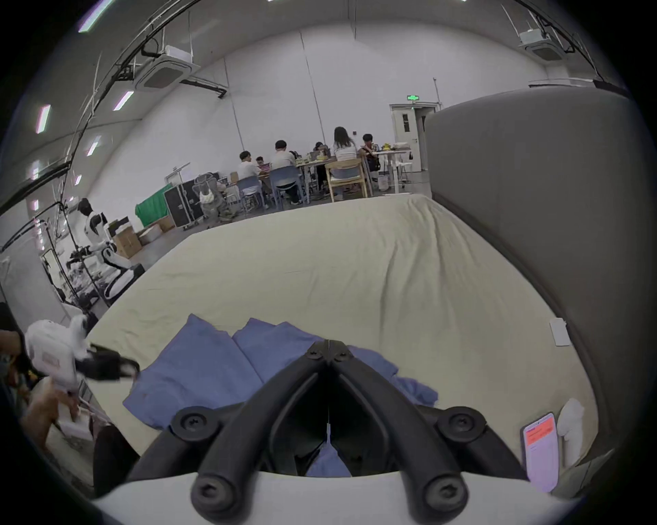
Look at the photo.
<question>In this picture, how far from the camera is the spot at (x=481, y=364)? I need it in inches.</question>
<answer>9.4</answer>
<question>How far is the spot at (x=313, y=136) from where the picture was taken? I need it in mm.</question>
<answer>4930</answer>
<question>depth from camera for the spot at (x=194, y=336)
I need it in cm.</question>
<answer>41.4</answer>
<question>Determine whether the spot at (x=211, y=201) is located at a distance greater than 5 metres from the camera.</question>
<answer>Nope</answer>
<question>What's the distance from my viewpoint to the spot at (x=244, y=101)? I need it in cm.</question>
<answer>432.7</answer>
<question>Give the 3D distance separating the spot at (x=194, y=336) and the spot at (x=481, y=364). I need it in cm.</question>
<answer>64.3</answer>
